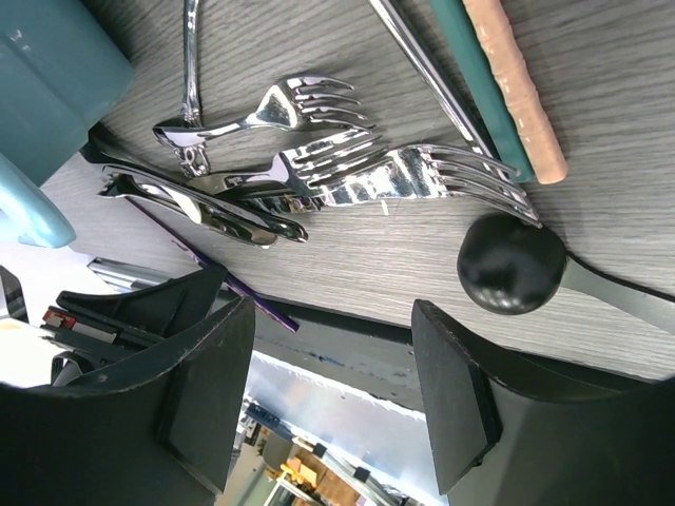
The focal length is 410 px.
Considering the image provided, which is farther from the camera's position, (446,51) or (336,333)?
(336,333)

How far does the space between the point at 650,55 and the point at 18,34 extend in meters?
0.189

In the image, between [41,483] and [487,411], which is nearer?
[41,483]

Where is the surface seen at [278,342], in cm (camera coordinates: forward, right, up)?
(43.5, -6.3, -9.4)

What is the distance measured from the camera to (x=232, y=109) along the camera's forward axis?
18.8cm

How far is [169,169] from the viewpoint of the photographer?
0.885 ft

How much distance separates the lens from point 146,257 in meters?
0.482

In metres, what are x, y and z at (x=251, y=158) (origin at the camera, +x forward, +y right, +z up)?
(0.211, -0.045, 0.048)

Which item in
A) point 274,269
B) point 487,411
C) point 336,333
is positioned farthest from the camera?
point 336,333

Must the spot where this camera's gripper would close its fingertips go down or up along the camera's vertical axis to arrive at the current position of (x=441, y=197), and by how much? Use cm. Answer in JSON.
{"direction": "up", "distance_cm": 3.9}

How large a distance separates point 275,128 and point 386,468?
62.3 cm

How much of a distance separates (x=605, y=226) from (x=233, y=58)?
5.84 inches

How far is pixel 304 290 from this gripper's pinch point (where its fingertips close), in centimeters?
15.4

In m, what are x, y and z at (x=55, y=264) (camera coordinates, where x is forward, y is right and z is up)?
(0.739, -0.512, -0.021)

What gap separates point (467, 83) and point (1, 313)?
333 mm

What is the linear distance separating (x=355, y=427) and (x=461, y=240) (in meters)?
0.442

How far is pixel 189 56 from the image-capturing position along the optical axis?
6.75 inches

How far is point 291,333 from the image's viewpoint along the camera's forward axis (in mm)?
390

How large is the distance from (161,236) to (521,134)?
1.146ft

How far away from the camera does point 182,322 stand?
31.7cm

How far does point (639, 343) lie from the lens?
6.33 inches

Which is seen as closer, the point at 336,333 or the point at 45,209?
the point at 45,209

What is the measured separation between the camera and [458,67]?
0.386 feet

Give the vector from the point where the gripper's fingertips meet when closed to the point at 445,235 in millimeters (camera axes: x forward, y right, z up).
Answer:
(26, 48, 25)

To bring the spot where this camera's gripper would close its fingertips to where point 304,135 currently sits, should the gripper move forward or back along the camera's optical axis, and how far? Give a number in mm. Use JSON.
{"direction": "forward", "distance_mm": 26}

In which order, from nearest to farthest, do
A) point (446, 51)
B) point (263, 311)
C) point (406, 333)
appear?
point (446, 51)
point (406, 333)
point (263, 311)

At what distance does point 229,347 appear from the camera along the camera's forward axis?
11.4cm
